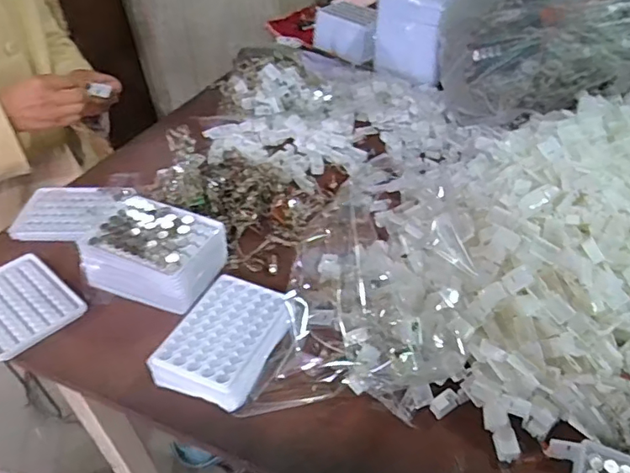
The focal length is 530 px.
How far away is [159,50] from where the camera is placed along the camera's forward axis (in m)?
1.45

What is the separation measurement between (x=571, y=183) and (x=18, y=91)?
2.441 ft

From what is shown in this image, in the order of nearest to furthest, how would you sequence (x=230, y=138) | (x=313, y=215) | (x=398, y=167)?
(x=313, y=215) → (x=398, y=167) → (x=230, y=138)

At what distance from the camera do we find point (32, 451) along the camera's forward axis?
127.9 centimetres

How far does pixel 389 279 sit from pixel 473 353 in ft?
0.43

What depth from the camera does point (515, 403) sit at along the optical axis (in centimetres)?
46.5

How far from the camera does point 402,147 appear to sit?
32.40 inches

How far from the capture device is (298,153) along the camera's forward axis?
83.7 cm

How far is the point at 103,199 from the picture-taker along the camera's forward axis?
753mm

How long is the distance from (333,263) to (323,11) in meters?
0.68

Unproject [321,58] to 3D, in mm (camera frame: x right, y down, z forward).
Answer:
(16, -350, 1059)

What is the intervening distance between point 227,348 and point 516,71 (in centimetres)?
51.7

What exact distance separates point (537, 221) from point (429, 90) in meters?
0.46

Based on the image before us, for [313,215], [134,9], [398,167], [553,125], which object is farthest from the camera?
[134,9]

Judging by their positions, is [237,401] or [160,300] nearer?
[237,401]

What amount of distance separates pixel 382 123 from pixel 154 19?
2.576ft

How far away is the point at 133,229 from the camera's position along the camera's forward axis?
24.58 inches

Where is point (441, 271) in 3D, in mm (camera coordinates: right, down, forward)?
(135, 37, 556)

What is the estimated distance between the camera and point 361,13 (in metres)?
1.08

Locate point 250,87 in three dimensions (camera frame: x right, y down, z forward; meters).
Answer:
(-0.107, -0.252, 0.924)

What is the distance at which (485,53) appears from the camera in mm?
734

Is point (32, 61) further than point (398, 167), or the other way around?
point (32, 61)

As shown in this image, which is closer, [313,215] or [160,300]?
[160,300]
